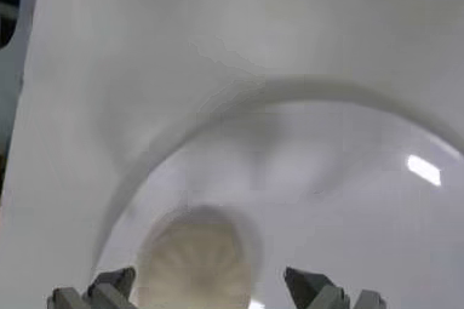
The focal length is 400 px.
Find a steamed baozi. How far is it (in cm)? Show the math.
Position in the image: (196, 258)
Edges: (137, 259), (251, 259)
Size in the image = 251 − 137 = 114 px
Actual size ≈ 8.4 cm
Distance from the camera = focal length × actual size / size in the image = 400 × 8.4 / 114 = 29.5 cm
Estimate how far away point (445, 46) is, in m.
0.306
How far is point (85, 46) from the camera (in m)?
0.307
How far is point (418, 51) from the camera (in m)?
0.306
